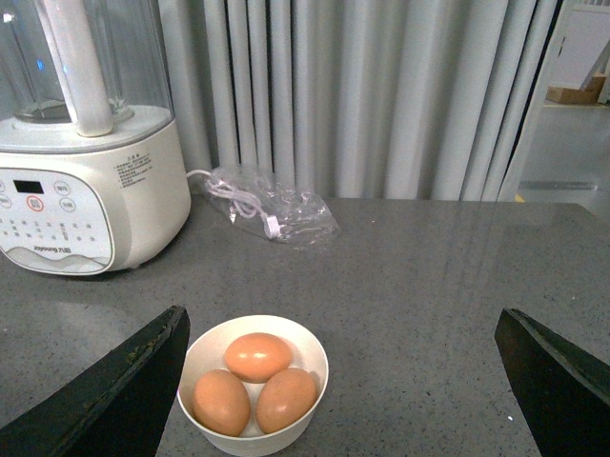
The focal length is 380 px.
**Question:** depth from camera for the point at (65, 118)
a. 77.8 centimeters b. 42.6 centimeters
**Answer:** b.

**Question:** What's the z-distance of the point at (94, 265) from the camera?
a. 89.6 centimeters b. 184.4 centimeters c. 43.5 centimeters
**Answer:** c.

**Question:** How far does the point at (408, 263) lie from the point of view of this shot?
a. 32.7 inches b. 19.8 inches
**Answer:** b.

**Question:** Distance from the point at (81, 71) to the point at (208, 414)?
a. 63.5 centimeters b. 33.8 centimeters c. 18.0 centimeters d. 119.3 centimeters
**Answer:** b.

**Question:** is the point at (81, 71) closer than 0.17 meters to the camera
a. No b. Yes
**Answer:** a.

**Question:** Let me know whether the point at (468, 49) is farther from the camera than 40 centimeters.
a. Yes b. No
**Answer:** a.

